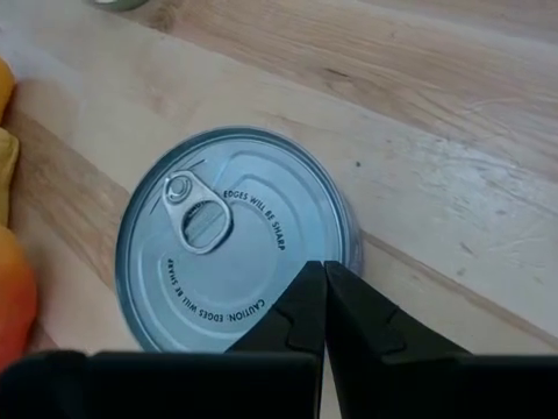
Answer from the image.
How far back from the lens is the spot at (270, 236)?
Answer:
The spot at (270, 236) is at a depth of 12.3 cm.
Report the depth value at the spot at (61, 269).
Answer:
The spot at (61, 269) sits 21.6 cm from the camera.
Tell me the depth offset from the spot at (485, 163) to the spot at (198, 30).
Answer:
Behind the spot at (485, 163), at a greater camera distance, sits the spot at (198, 30), by 7.9 cm.
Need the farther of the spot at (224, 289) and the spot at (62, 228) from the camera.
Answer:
As for the spot at (224, 289) and the spot at (62, 228), the farther away is the spot at (62, 228).
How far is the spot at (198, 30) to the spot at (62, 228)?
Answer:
The distance of the spot at (198, 30) from the spot at (62, 228) is about 13.8 cm.
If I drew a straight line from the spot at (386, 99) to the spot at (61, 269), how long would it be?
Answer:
The real-world distance between the spot at (386, 99) and the spot at (61, 269) is approximately 19.6 cm.
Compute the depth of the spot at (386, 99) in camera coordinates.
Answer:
The z-distance from the camera to the spot at (386, 99) is 15.1 cm.
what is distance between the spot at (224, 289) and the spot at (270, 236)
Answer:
Taking depth into account, the spot at (224, 289) and the spot at (270, 236) are 2.3 cm apart.
